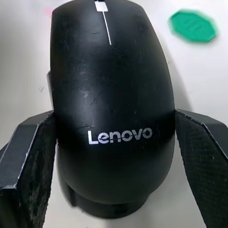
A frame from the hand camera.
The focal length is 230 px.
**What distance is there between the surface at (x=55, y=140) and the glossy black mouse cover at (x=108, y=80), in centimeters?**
3.2 centimeters

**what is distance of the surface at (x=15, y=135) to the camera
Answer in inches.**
2.6 inches

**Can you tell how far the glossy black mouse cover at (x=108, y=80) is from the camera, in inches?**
3.6 inches

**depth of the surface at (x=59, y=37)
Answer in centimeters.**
10.4 centimeters

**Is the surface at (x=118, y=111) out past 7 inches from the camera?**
no

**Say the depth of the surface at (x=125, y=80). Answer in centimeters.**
9.2 centimeters

